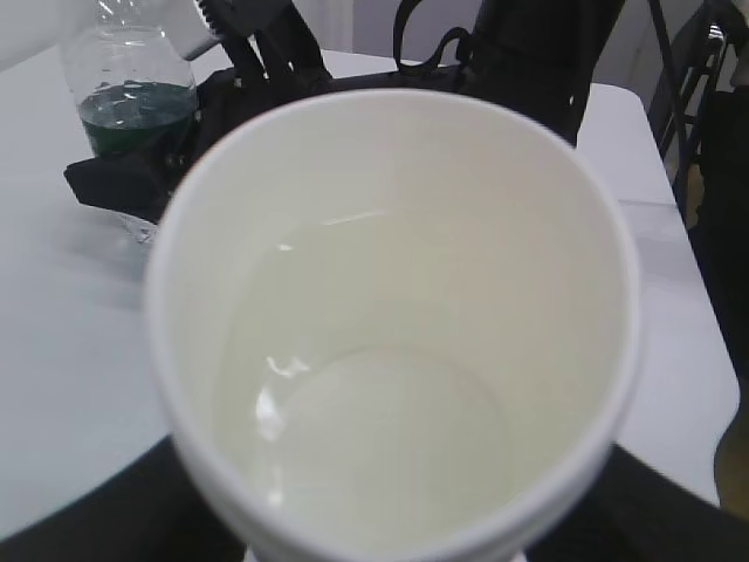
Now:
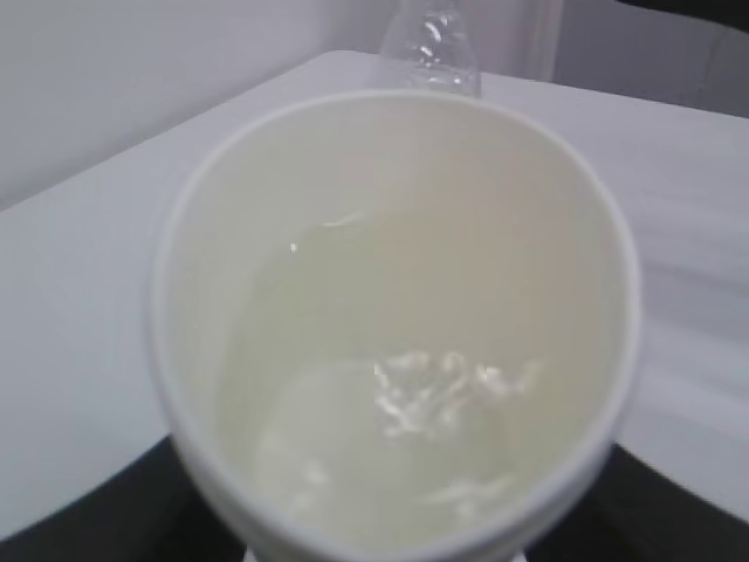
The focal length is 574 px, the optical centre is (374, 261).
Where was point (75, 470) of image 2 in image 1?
out of view
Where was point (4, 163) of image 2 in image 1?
out of view
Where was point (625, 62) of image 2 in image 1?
[414, 28]
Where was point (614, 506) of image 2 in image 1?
on the gripper
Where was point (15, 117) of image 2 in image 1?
out of view
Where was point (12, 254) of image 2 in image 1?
out of view
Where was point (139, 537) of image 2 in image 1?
on the gripper
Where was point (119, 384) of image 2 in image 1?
out of view
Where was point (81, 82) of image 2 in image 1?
out of view
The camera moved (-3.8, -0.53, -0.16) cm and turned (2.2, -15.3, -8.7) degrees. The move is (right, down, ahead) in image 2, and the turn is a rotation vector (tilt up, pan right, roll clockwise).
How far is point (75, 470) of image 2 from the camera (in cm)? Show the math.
Match in image 1: out of view, so can't triangulate
Depth ≈ 24.6 cm
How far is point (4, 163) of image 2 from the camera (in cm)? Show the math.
Match in image 1: out of view, so can't triangulate
Depth ≈ 41.8 cm
